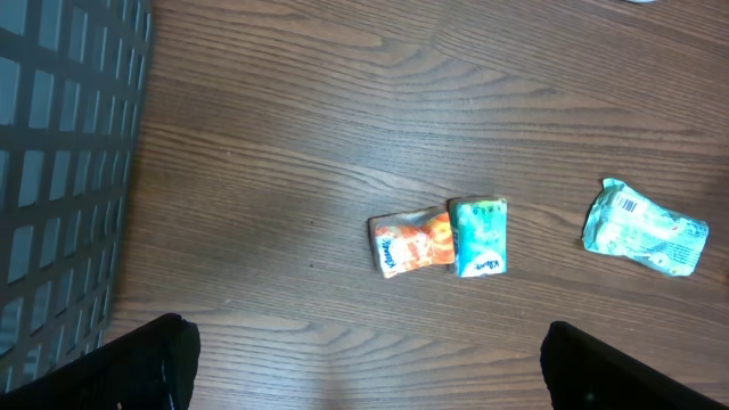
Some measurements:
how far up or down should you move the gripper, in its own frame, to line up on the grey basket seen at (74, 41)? The gripper's vertical error to the grey basket seen at (74, 41), expressed in its own frame, is 6.5 centimeters up.
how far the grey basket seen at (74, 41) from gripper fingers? Measured from the fingertips, the grey basket seen at (74, 41) is 20.7 centimeters away.
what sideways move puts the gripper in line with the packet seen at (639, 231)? The left-right offset of the packet seen at (639, 231) with respect to the end effector is 28.2 centimeters right.
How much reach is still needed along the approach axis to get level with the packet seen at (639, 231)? Looking down the gripper's axis, the fingertips are behind the packet seen at (639, 231) by 25.8 centimeters.
